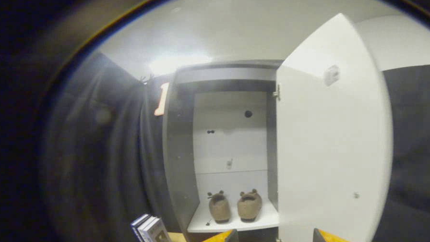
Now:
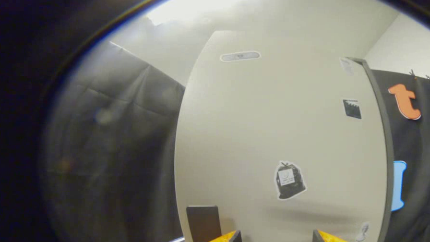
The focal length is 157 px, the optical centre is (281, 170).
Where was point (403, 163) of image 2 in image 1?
hidden
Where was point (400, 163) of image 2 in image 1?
hidden
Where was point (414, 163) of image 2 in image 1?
hidden
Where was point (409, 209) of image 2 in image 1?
hidden
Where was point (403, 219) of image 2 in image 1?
hidden
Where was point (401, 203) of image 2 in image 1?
hidden
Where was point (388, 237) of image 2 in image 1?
hidden
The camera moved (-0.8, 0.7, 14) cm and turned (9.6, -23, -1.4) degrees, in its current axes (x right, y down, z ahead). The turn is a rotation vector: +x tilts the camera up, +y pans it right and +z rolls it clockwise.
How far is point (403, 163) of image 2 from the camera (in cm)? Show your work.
Same point in image 1: hidden, so can't triangulate
Depth ≈ 56.5 cm
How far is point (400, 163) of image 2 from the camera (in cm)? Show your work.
Same point in image 1: hidden, so can't triangulate
Depth ≈ 57.0 cm
